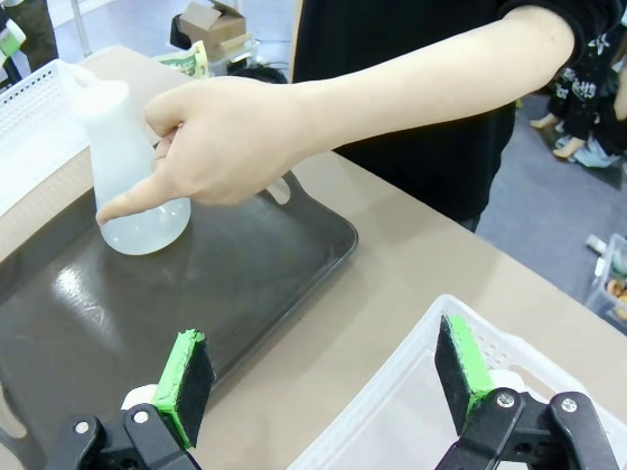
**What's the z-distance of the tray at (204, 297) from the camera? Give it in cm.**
38.3cm

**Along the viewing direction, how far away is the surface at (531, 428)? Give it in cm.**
7.9cm

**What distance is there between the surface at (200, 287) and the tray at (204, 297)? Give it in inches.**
0.5in

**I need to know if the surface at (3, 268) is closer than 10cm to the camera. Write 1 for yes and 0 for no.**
0

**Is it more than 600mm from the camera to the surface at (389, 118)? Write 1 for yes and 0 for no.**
0

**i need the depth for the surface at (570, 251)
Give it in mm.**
1486mm

